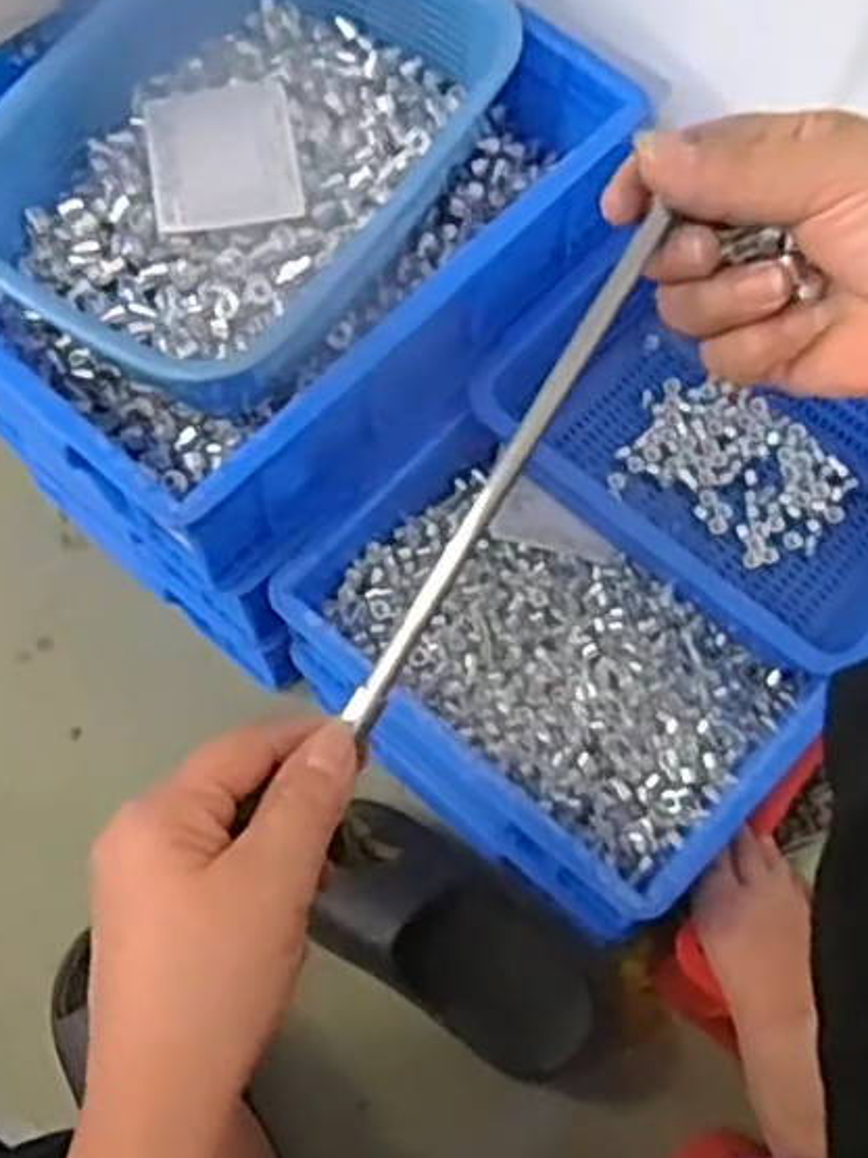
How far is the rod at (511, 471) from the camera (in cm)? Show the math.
Opposite edges: (663, 210), (349, 734)
True span ≈ 18.6 cm
Apparent span = √((663 - 349)² + (734 - 210)²) = 611 px
Focal length ≈ 1210 px
Depth = focal length × true span / apparent span = 1210 × 18.6 / 611 = 36.8 cm
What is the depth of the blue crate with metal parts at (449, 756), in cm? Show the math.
Opposite edges: (335, 529), (739, 837)
True span ≈ 32.9 cm
Apparent span = √((739 - 335)² + (837 - 529)²) = 508 px
Depth = focal length × true span / apparent span = 1210 × 32.9 / 508 = 78.4 cm
